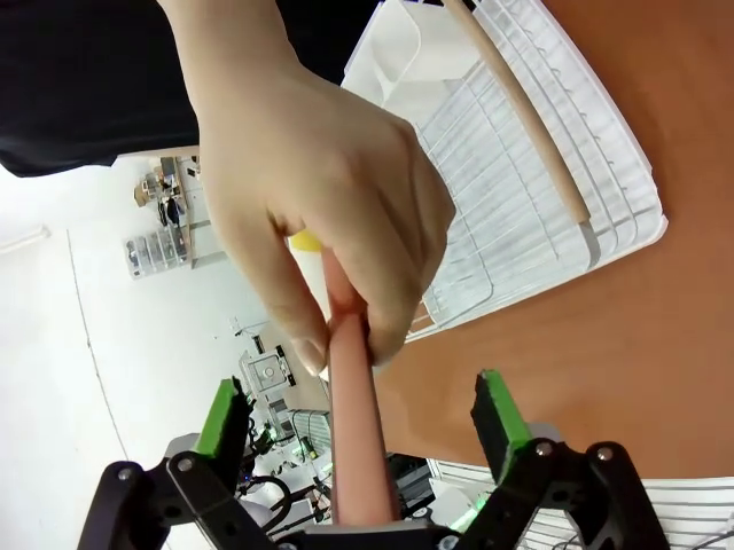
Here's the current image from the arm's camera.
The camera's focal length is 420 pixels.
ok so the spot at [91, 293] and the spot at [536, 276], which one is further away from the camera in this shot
spot at [91, 293]
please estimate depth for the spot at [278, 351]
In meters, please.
2.44
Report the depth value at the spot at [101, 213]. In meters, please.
4.82
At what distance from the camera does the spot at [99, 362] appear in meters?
4.33
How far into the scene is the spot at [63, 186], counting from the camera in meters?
4.05
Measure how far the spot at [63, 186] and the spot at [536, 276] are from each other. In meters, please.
5.44
